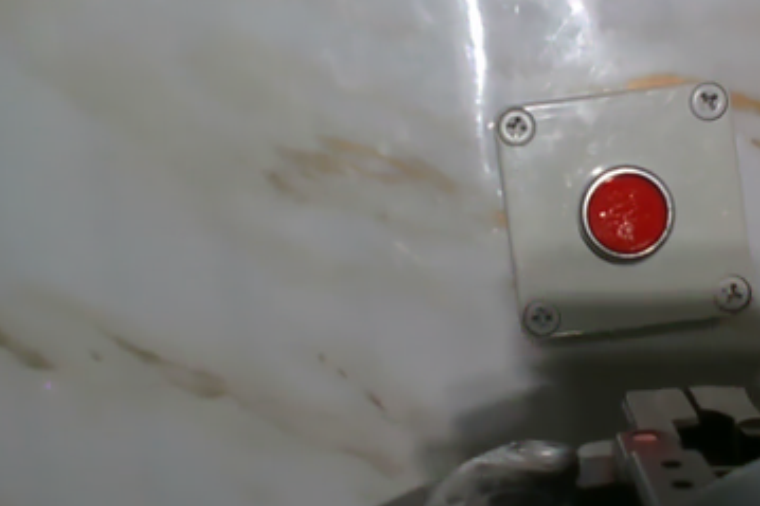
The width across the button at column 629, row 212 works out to 3 centimetres.
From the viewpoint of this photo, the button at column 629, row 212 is 29 centimetres away.
